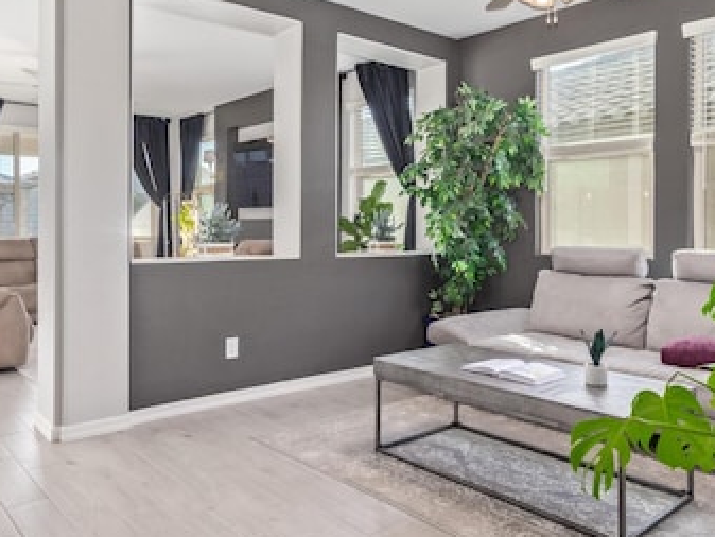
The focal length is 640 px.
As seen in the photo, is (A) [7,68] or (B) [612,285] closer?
(B) [612,285]

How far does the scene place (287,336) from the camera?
14.5ft

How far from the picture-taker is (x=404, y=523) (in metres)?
2.50

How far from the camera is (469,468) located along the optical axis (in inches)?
119

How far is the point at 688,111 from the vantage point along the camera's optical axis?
3957 millimetres

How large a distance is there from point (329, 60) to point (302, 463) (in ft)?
9.04

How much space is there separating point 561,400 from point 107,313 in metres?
2.40

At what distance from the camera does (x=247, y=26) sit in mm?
4283

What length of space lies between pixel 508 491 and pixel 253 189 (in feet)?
17.6

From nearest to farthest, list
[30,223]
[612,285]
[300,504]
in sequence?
[300,504]
[612,285]
[30,223]

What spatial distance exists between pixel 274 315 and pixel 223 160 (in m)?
4.39

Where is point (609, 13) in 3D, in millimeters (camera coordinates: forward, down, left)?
(4255, -1730, -1709)

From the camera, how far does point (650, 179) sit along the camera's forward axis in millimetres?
4212

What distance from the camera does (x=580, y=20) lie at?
4.42 meters

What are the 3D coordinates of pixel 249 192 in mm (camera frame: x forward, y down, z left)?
(7516, -913, 1275)

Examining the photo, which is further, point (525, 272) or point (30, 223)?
point (30, 223)

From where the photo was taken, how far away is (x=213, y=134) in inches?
338

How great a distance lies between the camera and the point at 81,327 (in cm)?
345

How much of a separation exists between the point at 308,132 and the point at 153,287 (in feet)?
4.89

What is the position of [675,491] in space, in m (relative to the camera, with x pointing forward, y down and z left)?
(2.72, 0.90, -1.30)

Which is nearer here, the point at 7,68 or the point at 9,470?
the point at 9,470

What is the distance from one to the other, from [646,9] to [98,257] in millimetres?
3691

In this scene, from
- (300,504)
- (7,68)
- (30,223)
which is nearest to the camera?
(300,504)
